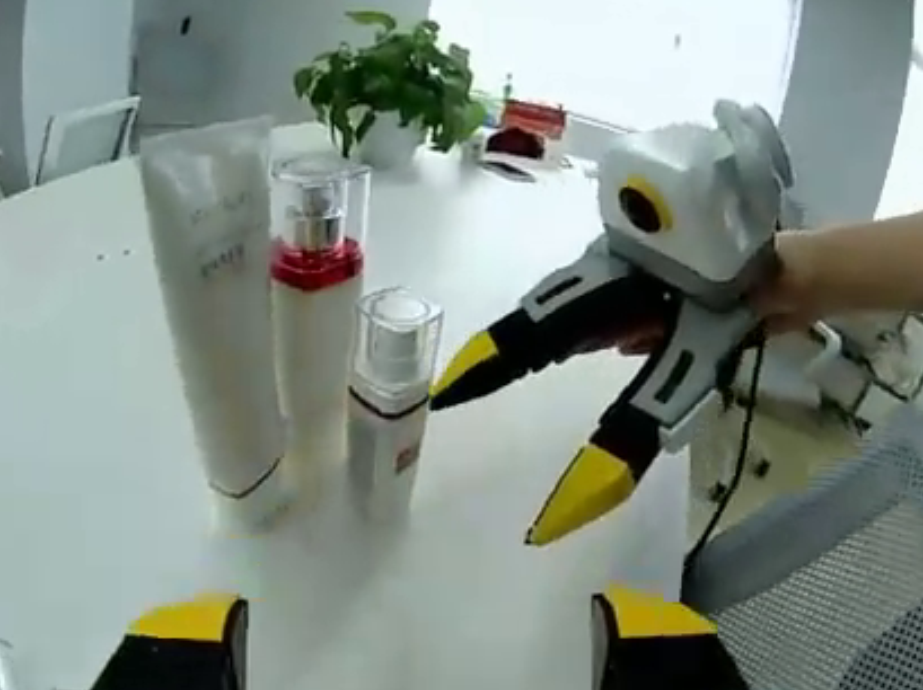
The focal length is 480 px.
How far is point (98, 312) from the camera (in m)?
0.363
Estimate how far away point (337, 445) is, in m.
0.254
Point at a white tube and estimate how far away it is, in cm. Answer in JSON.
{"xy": [208, 177], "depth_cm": 12.9}
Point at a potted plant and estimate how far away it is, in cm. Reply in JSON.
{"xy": [389, 93], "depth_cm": 76.7}
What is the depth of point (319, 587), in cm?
20.9
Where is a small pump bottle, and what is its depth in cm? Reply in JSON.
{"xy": [398, 328], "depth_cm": 17.5}
